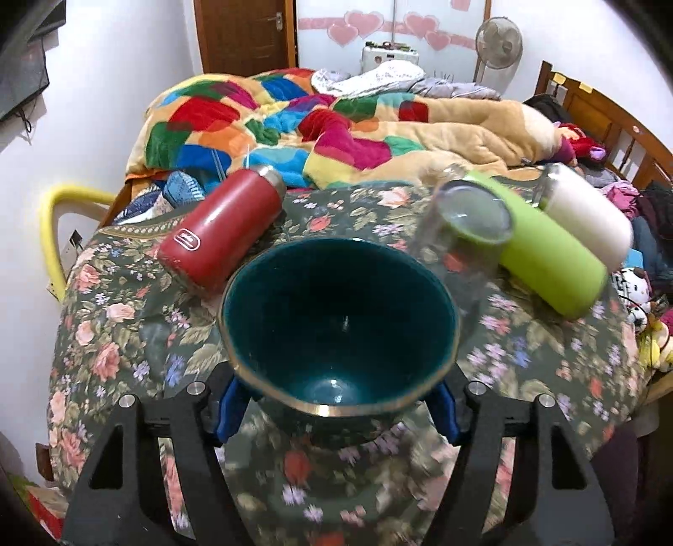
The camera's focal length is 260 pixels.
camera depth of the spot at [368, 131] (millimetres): 524
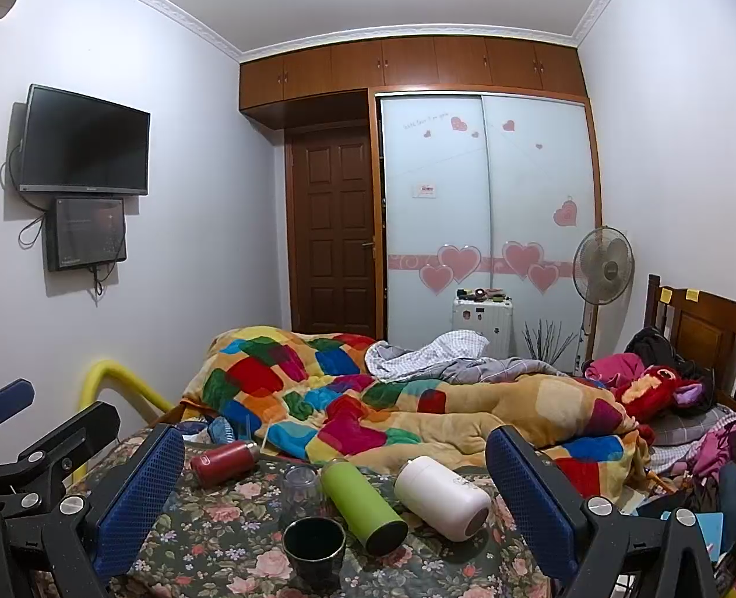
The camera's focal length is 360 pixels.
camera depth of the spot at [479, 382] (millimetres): 981
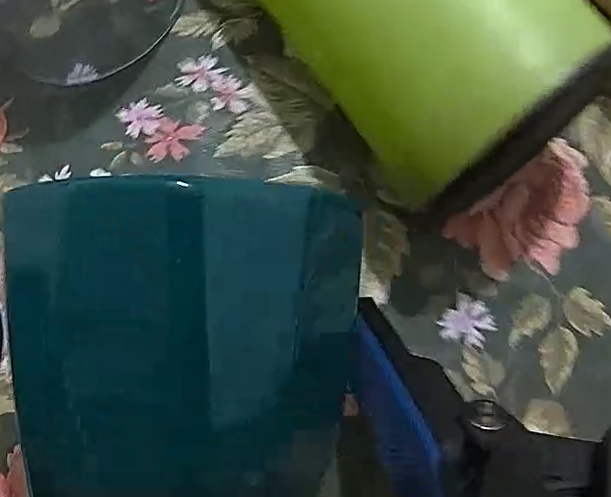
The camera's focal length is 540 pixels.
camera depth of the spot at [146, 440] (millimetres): 82
